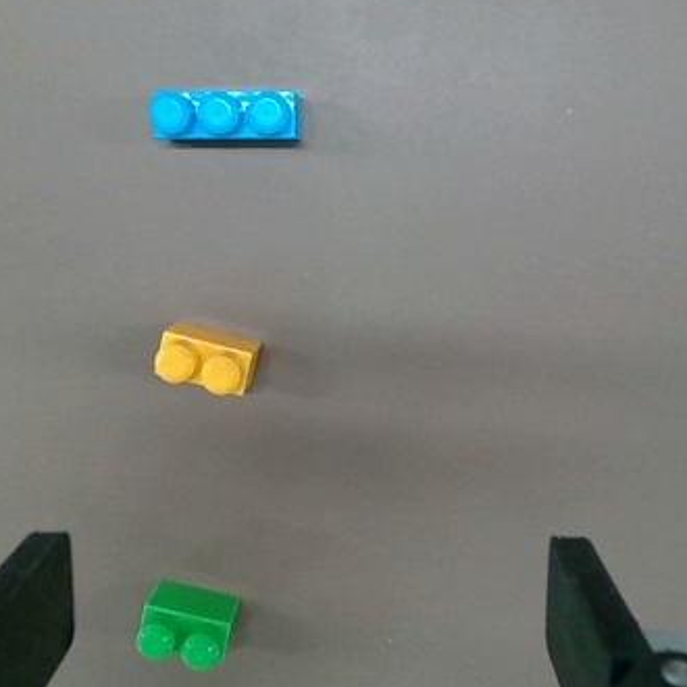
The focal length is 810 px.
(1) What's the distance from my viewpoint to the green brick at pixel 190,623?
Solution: Estimated at 56.3 centimeters.
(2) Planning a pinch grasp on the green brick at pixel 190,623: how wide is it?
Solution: roughly 6.4 centimeters
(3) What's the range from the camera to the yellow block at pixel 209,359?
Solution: Somewhere near 54.1 centimeters.
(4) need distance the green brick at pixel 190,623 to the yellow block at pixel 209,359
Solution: I get 19.1 centimeters.
